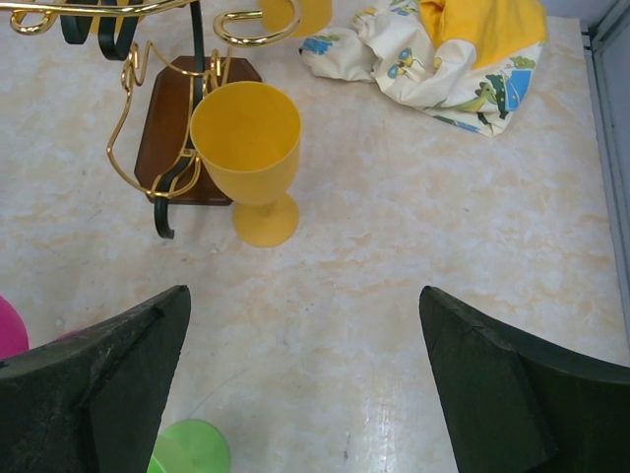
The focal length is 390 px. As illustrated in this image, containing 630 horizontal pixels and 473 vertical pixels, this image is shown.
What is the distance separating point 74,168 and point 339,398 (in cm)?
40.3

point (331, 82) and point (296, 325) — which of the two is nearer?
point (296, 325)

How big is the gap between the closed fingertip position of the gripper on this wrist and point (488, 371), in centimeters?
7.4

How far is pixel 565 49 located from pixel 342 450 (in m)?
0.608

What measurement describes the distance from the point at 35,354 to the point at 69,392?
0.016 meters

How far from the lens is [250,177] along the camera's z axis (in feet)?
0.915

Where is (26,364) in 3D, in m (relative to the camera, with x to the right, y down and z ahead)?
(-0.057, 0.024, 0.075)

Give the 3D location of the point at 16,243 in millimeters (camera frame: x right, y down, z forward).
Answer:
(-332, 5, 424)

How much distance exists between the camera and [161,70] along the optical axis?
505 mm

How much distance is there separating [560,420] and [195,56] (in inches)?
19.42

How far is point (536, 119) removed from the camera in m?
0.503

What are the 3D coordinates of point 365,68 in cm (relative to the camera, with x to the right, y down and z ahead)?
(6.6, -22.3, 50.0)

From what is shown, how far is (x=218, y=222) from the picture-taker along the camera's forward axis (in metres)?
0.439

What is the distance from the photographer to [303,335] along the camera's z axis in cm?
39.7

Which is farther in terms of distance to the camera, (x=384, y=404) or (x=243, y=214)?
(x=243, y=214)

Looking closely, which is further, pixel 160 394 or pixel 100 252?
pixel 100 252

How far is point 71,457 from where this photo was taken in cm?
7.5

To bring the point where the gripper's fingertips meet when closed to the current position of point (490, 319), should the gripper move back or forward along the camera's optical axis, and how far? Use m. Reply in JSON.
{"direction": "back", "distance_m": 0.044}

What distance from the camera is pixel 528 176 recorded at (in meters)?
0.472

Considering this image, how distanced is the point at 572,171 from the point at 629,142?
9.9 cm

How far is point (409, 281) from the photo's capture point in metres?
0.420

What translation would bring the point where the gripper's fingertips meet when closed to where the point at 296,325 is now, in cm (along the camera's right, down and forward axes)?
(-1.5, 6.9, 25.1)

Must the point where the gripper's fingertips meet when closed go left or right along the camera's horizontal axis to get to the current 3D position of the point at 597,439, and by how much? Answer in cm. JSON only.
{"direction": "right", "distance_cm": 4.8}

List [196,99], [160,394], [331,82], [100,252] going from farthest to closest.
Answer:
1. [331,82]
2. [196,99]
3. [100,252]
4. [160,394]

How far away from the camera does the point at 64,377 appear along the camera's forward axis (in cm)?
7.3

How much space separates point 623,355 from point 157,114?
1.932ft

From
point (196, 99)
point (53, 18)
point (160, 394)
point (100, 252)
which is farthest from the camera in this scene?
point (196, 99)
